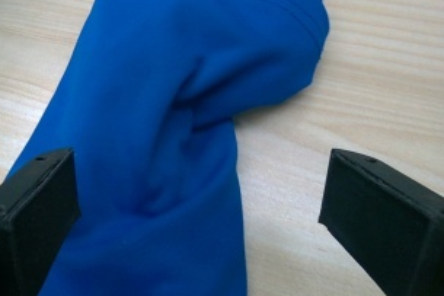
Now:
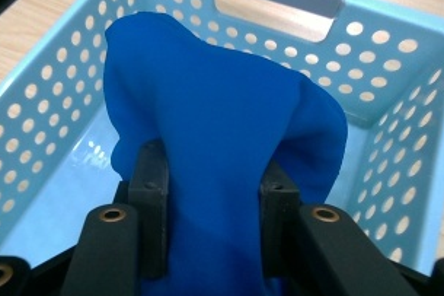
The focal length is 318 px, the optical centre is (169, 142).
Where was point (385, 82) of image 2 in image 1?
out of view
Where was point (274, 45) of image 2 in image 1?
out of view
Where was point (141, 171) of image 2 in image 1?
on the gripper
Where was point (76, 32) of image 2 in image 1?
out of view
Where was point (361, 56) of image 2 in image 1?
out of view
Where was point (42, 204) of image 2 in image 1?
out of view
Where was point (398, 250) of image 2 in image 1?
out of view
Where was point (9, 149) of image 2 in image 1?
out of view
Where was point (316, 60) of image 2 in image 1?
out of view
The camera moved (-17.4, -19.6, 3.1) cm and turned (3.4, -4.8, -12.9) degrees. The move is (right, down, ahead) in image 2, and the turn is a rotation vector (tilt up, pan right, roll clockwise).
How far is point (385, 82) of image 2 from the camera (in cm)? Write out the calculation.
In image 1: out of view, so can't triangulate
Depth ≈ 20.4 cm
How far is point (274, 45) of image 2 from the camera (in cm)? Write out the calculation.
In image 1: out of view, so can't triangulate
Depth ≈ 22.5 cm
